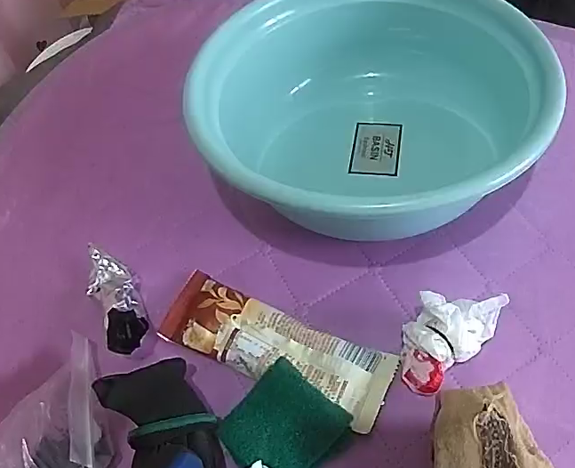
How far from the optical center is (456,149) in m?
0.427

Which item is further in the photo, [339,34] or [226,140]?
[339,34]

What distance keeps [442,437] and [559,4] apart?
0.853 metres

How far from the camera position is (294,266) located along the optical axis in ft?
1.295

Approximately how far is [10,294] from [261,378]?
0.244m

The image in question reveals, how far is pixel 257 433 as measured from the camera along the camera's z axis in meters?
0.320

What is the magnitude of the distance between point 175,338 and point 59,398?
0.100 metres

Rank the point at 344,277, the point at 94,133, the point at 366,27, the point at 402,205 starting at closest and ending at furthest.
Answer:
the point at 402,205 < the point at 344,277 < the point at 366,27 < the point at 94,133

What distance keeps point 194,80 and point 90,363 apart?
212 millimetres

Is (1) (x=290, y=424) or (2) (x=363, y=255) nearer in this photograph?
(1) (x=290, y=424)

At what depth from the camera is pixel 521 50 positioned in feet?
1.247

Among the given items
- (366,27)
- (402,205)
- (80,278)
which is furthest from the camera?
(366,27)

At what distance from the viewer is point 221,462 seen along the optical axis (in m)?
0.318

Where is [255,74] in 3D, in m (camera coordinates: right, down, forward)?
(-0.031, -0.133, 0.447)

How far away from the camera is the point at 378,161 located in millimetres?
433

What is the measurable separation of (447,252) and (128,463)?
0.876 feet

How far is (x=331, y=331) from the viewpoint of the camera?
36.1 cm

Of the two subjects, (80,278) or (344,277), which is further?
(80,278)

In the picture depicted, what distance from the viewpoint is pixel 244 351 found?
34.7 centimetres

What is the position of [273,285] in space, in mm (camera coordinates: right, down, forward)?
(-10, 36, 389)

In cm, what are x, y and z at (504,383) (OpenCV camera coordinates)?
(12.3, 8.7, 28.9)

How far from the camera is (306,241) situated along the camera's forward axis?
1.330 ft

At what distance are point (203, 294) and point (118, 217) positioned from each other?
11.9cm
